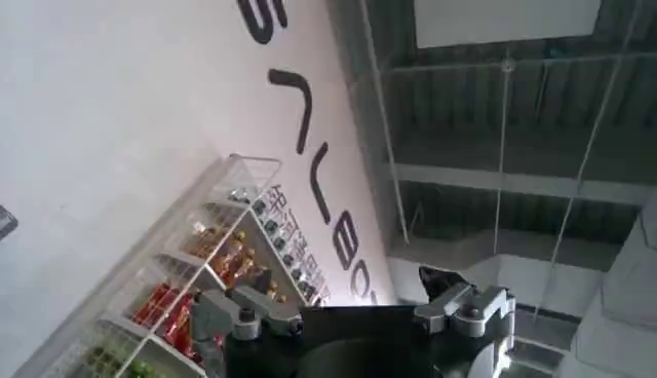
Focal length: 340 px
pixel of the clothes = not found
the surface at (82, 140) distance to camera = 0.79m
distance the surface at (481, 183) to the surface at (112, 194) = 2.11m
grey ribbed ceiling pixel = (493, 123)
